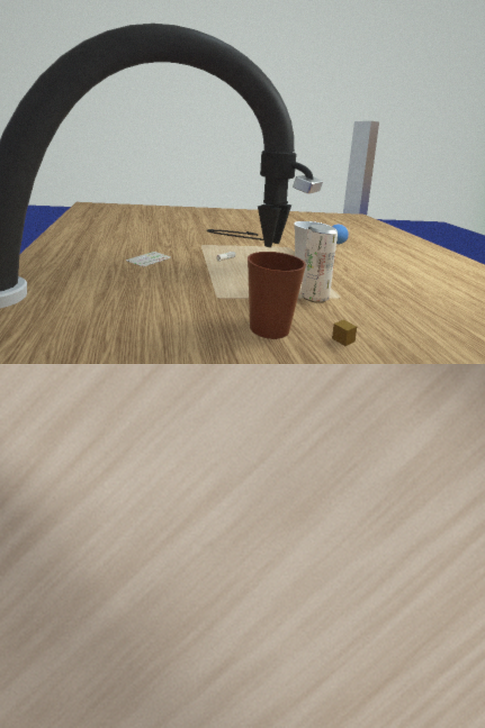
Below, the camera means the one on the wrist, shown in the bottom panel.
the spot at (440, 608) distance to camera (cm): 19.3
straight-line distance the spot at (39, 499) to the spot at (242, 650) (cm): 6.4
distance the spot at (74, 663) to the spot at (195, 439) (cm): 6.6
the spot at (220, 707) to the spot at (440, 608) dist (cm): 6.3
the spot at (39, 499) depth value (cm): 19.1
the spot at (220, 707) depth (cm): 19.8
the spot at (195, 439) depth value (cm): 18.8
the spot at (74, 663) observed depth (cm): 19.7
